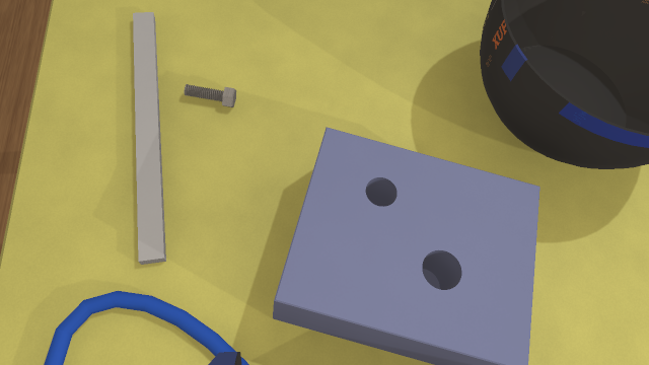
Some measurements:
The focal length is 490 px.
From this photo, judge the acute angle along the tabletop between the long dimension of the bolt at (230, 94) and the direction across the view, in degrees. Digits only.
8
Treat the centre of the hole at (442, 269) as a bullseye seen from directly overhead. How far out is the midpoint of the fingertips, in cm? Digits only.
4.5
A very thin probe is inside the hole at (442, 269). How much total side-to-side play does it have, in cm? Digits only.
1.6
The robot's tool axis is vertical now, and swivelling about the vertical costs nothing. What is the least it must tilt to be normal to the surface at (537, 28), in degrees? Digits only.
50
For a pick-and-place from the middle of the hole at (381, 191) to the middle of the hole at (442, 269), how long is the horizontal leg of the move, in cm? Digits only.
3.9
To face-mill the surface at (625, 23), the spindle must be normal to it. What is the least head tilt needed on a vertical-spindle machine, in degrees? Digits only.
67
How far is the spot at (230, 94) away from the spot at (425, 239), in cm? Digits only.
12.1
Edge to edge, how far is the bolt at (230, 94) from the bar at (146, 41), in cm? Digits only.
1.3
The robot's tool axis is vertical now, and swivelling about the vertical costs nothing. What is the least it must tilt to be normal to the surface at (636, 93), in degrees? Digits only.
48
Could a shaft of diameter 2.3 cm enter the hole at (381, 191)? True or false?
false
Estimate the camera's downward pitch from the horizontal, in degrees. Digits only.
64
